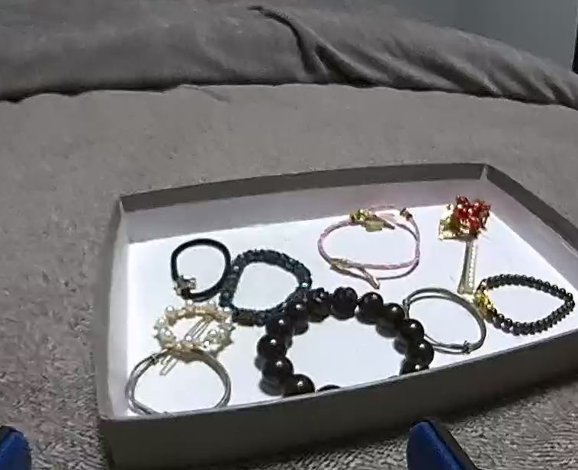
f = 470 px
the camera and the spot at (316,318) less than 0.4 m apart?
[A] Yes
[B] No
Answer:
[A] Yes
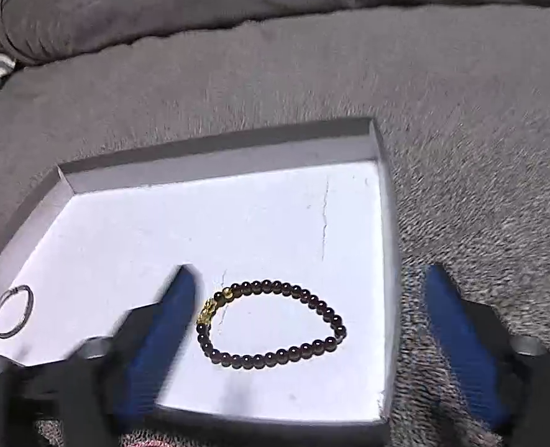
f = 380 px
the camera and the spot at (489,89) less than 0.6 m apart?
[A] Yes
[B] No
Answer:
[A] Yes
